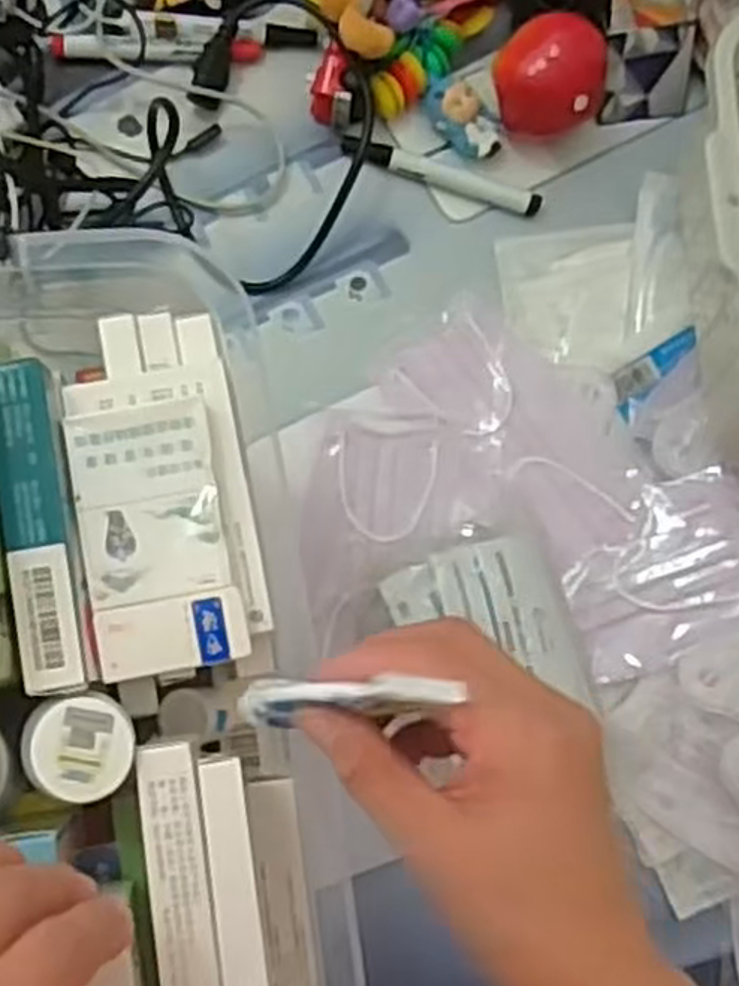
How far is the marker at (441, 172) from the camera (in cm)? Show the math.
Opposite edges: (339, 142), (540, 210)
True span parallel to the image plane ≈ 13.3 cm
Span in pixels = √((540 − 339)² + (210 − 142)²) = 212 px
Focal length ≈ 1090 px
Depth = focal length × true span / span in pixels = 1090 × 13.3 / 212 = 68.4 cm
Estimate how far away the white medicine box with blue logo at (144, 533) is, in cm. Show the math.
Opposite edges: (136, 384), (176, 676)
True span parallel to the image plane ≈ 11.2 cm
Span in pixels = √((176 − 136)² + (676 − 384)²) = 295 px
Depth = focal length × true span / span in pixels = 1090 × 11.2 / 295 = 41.4 cm
